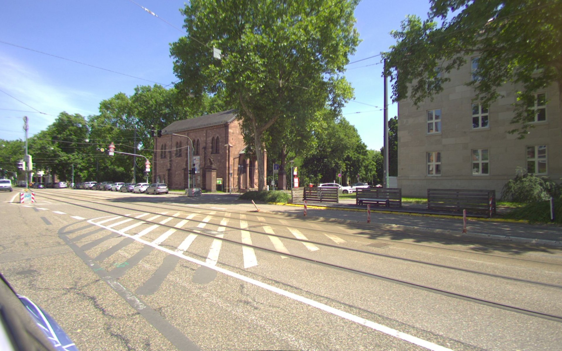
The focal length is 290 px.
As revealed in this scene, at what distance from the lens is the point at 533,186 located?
17526 mm

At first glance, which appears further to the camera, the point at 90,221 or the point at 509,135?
the point at 509,135

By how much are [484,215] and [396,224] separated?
648 centimetres

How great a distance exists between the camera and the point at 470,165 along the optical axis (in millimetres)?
22573

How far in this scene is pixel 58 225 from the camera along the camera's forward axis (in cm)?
897

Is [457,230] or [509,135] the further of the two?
[509,135]

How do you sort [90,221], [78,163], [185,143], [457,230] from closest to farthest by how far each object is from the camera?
1. [457,230]
2. [90,221]
3. [185,143]
4. [78,163]

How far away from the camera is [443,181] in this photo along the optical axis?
78.1 feet

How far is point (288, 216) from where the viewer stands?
473 inches

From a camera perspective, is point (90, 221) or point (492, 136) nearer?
point (90, 221)

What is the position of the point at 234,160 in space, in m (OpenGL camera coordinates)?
(-6.10, 1.93, -42.04)

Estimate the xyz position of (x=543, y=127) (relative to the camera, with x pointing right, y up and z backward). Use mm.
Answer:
(17971, 3039, -19638)

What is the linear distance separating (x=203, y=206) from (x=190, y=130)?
32833 millimetres

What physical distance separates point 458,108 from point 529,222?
14.3 meters

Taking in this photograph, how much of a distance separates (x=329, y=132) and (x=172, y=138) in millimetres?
28824

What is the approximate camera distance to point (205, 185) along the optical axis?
43.8m

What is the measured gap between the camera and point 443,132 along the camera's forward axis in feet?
78.5

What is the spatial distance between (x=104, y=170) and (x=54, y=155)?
51.1ft

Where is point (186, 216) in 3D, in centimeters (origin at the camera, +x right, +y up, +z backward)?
(-350, -160, -1134)

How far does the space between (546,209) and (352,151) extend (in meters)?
53.6

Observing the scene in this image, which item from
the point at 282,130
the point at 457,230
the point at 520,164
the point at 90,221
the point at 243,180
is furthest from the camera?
the point at 243,180

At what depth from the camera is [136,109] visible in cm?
5951

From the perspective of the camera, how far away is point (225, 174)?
40739mm
